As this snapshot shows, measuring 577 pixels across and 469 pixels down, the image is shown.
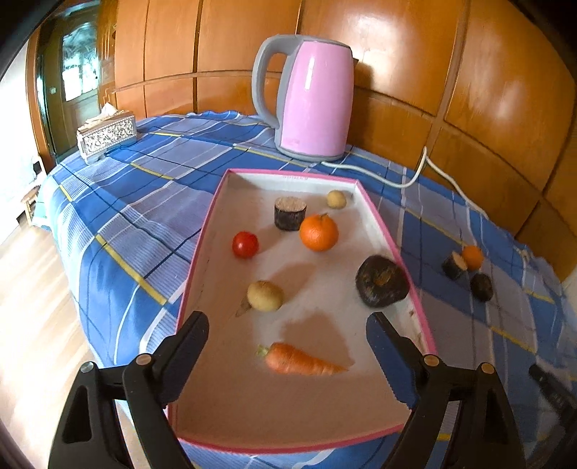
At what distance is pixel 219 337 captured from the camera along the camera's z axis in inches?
5.99

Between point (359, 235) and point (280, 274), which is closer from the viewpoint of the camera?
point (280, 274)

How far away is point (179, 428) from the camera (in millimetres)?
97

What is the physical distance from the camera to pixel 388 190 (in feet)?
1.14

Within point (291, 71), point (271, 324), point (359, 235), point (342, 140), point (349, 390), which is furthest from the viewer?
point (342, 140)

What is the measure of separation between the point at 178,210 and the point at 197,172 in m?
0.11

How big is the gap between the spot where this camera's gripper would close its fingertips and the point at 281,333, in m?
0.04

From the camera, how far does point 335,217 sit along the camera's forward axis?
26.8 cm

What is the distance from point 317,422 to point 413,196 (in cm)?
39.2

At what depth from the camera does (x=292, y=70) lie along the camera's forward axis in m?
0.28

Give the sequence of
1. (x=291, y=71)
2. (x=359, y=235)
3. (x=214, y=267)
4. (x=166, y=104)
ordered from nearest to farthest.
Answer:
(x=214, y=267) < (x=359, y=235) < (x=291, y=71) < (x=166, y=104)

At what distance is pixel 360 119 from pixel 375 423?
565 millimetres

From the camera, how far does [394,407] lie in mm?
122

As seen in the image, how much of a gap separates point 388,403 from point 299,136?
39.3 cm

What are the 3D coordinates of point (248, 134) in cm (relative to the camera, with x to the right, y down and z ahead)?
(-9.0, -27.9, 47.0)

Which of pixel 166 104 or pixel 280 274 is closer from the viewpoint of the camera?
pixel 280 274

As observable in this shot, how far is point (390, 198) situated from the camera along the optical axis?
1.083 feet

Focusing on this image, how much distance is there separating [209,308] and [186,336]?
0.09m

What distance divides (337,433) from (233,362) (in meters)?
0.09

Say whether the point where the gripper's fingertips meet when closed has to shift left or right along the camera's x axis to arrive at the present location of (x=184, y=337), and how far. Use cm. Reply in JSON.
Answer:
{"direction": "left", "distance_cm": 4.3}

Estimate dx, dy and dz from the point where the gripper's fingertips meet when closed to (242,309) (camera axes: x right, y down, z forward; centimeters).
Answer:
(-3.5, 1.2, 4.1)

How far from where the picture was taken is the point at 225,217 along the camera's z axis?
243mm

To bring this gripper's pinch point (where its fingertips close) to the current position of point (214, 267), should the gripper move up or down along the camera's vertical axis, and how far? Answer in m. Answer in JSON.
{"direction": "up", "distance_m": 0.020}

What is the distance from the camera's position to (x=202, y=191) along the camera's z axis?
0.29 metres

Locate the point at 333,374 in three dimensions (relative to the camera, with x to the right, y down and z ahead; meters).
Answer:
(0.034, 0.090, 0.142)

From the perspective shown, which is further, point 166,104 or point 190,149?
point 166,104

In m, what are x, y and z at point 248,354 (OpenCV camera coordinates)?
(-0.027, 0.074, 0.147)
